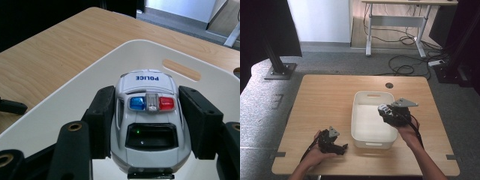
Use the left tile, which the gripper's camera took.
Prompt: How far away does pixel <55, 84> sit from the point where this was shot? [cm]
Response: About 35.8 cm.

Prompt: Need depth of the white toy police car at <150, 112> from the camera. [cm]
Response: About 7.0 cm.

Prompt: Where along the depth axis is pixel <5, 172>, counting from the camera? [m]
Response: About 0.048 m.

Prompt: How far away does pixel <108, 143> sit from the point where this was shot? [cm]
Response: About 7.2 cm.

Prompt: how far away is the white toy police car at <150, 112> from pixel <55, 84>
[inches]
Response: About 12.8 in.

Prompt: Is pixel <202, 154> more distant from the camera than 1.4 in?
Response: Yes.

